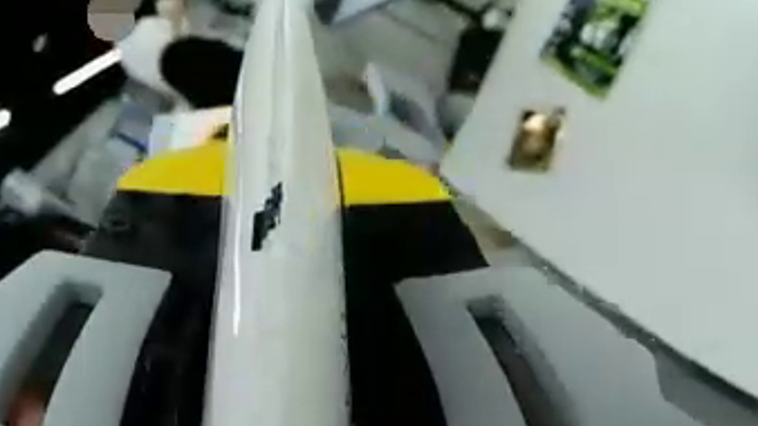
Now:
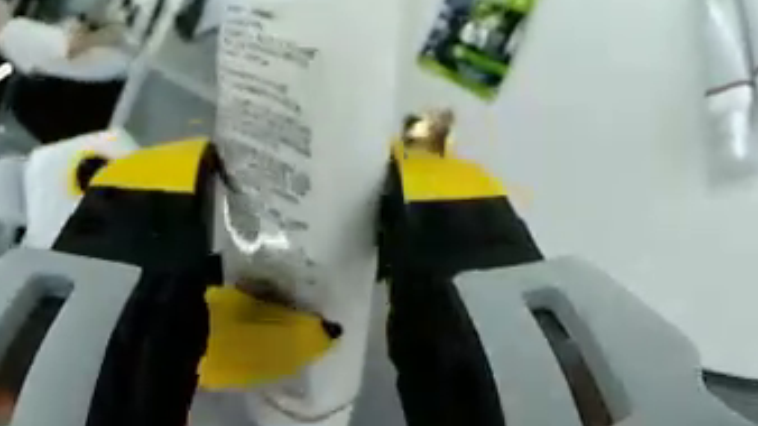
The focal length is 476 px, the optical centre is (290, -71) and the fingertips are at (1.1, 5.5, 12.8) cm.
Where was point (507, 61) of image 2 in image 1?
[619, 63]
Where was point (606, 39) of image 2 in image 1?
[707, 49]
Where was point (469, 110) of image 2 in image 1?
[581, 108]
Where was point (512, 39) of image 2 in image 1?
[625, 42]
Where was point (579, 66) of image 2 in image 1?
[681, 73]
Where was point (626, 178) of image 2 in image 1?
[707, 186]
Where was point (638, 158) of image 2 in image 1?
[719, 167]
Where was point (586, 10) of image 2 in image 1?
[692, 19]
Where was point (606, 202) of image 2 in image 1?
[686, 208]
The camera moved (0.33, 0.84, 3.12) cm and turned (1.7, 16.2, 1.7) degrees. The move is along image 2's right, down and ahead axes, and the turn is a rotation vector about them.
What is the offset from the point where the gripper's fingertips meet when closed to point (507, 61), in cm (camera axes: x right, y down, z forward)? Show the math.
Same point in image 1: (619, 63)
Lens distortion: too large to triangulate
Depth ≈ 33.0 cm
Right of the camera ≈ 16.8 cm
Down from the camera ≈ 10.2 cm
Offset = (right, down, depth) - fingertips = (16.8, 10.2, 33.0) - (1.1, 5.5, 12.8) = (15.7, 4.7, 20.2) cm
Between the fingers? no
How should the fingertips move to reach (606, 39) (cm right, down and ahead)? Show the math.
Same point in image 1: (707, 49)
Lens distortion: too large to triangulate
Depth ≈ 25.8 cm
Right of the camera ≈ 20.9 cm
Down from the camera ≈ 7.3 cm
Offset = (right, down, depth) - fingertips = (20.9, 7.3, 25.8) - (1.1, 5.5, 12.8) = (19.8, 1.8, 13.0) cm
Between the fingers? no
